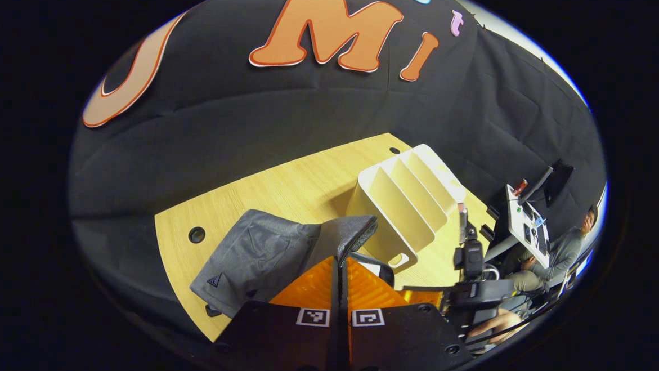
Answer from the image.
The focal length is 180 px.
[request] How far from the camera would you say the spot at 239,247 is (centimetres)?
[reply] 38.4
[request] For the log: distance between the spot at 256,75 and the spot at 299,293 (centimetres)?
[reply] 42.6
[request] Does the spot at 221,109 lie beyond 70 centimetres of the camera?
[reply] nope
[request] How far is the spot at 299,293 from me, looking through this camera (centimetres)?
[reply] 8.8
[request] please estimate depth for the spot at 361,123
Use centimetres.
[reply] 72.0
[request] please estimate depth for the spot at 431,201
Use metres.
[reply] 0.453
